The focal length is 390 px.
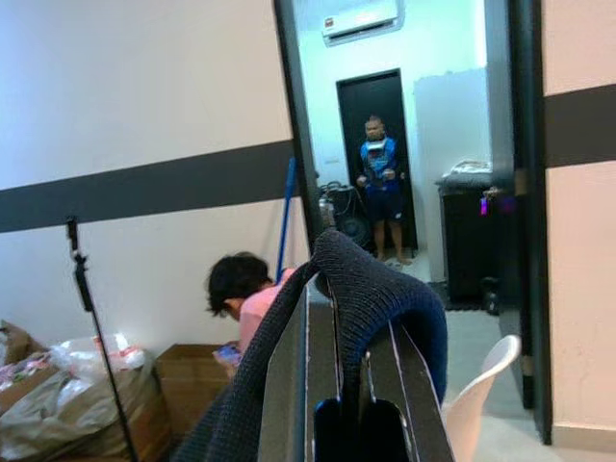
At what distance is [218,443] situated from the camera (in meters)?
0.081

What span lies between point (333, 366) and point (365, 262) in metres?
0.034

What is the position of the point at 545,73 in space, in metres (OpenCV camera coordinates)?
(0.694, -0.462, 1.154)

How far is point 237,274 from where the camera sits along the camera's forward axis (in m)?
1.068

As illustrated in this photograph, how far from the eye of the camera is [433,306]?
85 millimetres

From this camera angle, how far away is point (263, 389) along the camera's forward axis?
0.079m

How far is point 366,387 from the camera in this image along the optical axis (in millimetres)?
66

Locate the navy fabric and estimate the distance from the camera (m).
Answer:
[375, 289], 0.081 m

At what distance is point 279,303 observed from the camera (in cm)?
9.8

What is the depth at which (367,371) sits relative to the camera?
0.221 ft

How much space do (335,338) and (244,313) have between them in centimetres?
92.9

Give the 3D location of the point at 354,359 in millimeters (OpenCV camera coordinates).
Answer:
(8, 23, 71)

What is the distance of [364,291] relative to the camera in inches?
3.22

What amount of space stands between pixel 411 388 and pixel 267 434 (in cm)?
2.5

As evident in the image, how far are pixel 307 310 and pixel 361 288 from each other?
0.013m

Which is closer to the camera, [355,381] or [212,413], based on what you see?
[355,381]
